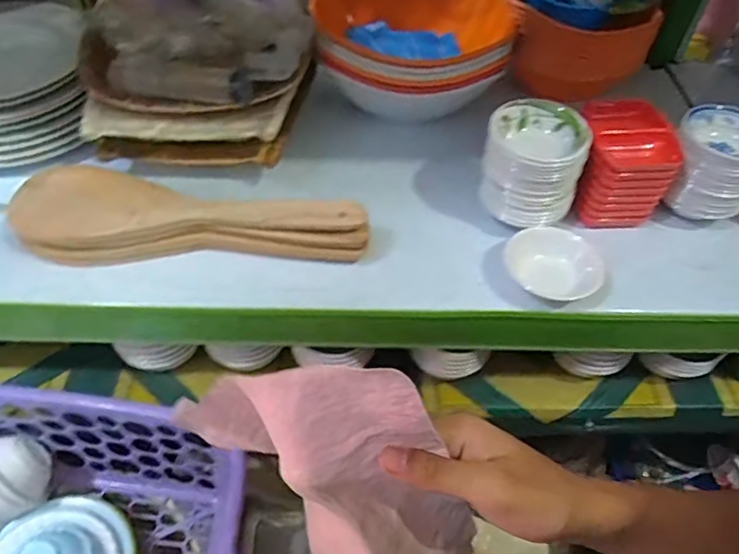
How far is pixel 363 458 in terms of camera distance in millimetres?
282

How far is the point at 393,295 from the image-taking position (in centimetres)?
49.2

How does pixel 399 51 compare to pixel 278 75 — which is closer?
pixel 278 75

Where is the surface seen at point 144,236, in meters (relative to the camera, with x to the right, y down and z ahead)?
(-0.204, -0.037, 0.497)

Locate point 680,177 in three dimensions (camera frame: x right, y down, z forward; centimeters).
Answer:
(29.5, -9.4, 51.9)

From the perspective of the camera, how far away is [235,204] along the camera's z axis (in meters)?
0.493

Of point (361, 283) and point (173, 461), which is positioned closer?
point (361, 283)

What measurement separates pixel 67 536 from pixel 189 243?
310 millimetres

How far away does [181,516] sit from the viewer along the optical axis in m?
0.600

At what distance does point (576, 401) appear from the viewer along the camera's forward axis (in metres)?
0.580

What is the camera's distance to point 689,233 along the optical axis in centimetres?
54.8

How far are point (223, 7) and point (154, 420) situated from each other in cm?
40.4

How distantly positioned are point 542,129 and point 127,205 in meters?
0.391

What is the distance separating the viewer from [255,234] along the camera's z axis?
0.497 meters

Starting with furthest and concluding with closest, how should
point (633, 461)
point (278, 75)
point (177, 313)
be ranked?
point (633, 461) → point (278, 75) → point (177, 313)

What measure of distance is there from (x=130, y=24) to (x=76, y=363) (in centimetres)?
35.0

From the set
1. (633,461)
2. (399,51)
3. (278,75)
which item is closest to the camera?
(278,75)

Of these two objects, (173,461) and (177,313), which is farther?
(173,461)

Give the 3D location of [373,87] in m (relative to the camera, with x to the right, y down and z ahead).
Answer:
(0.004, -0.200, 0.578)

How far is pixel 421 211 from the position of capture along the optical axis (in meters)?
0.560

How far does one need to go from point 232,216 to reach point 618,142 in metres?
0.362

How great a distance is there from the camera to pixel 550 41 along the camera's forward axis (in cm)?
60.9

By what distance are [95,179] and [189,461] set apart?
30.0cm
